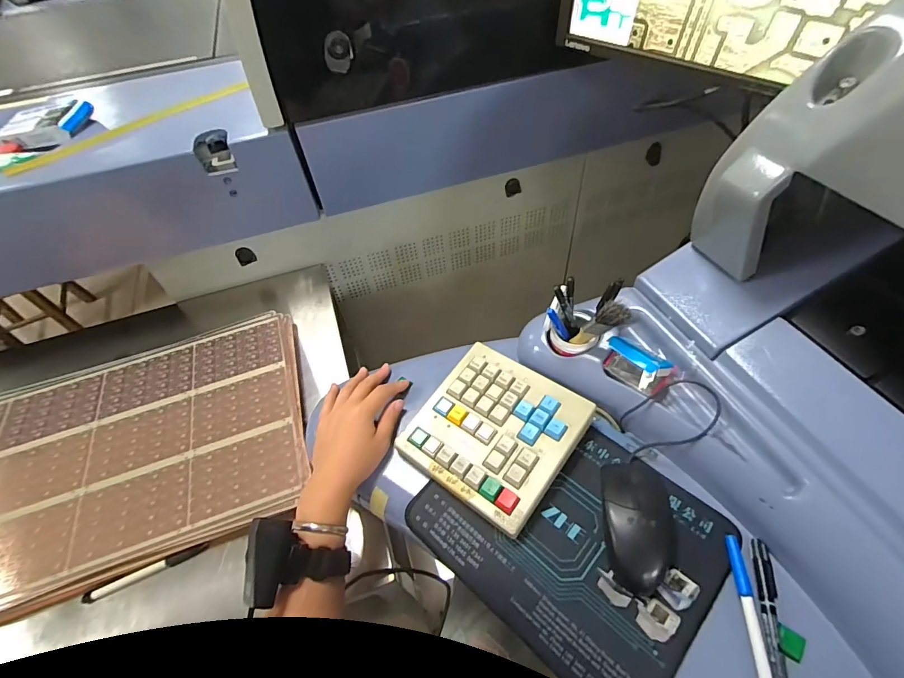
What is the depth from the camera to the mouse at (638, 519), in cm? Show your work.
Edges: (631, 460), (648, 596)
Physical size parallel to the image plane ≈ 12.6 cm
Apparent size = √((648 - 631)² + (596 - 460)²) = 137 px
Focal length ≈ 430 px
Depth = focal length × physical size / apparent size = 430 × 12.6 / 137 = 39.5 cm
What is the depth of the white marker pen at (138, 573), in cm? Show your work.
Edges: (81, 601), (209, 544)
Physical size parallel to the image plane ≈ 17.2 cm
Apparent size = √((209 - 81)² + (601 - 544)²) = 140 px
Depth = focal length × physical size / apparent size = 430 × 17.2 / 140 = 52.8 cm
